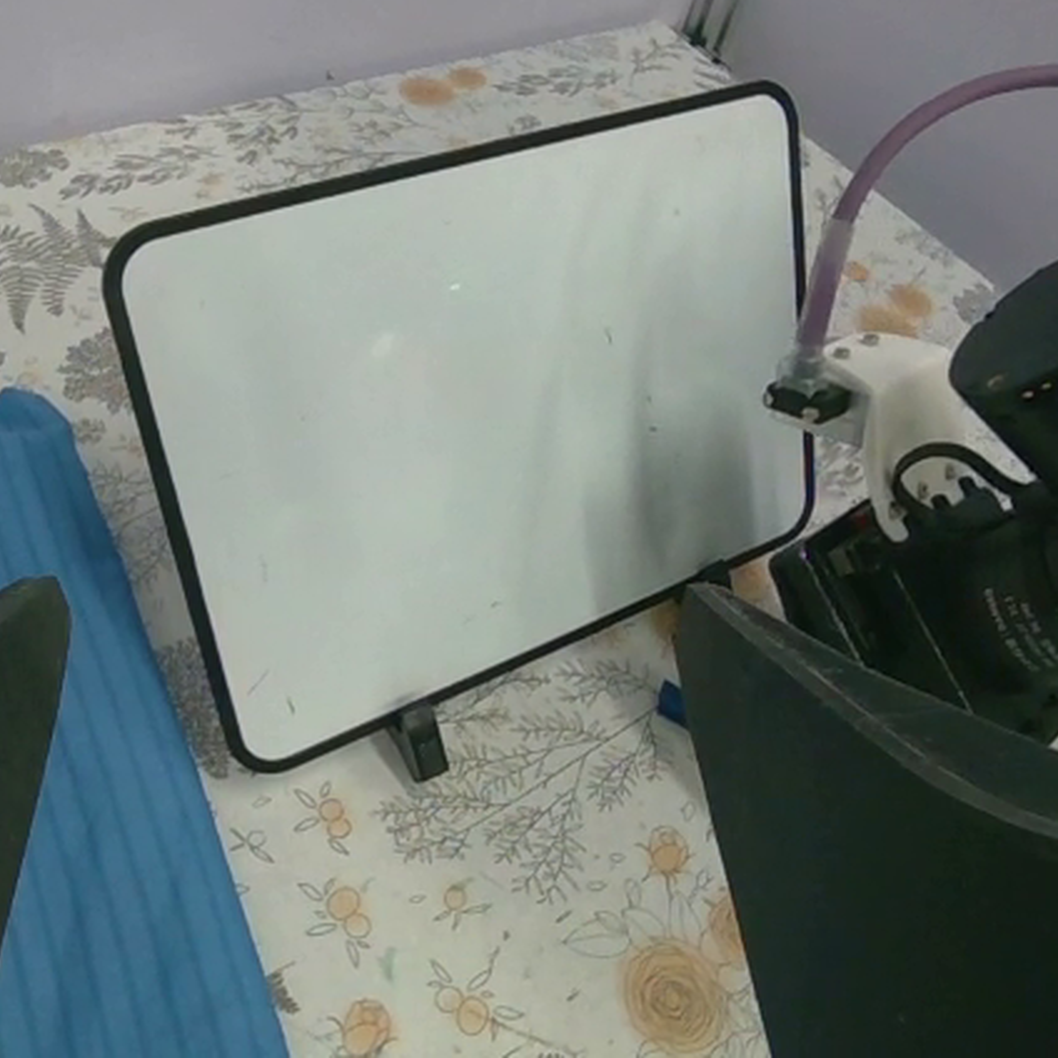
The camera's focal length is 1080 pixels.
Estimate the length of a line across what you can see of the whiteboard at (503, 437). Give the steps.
True span ≈ 20.5 cm
Edges: (438, 158), (552, 646)
Span in pixels = √((552 - 438)² + (646 - 158)²) = 501 px
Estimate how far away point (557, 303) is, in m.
0.42
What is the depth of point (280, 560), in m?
0.39
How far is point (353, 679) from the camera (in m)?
0.41
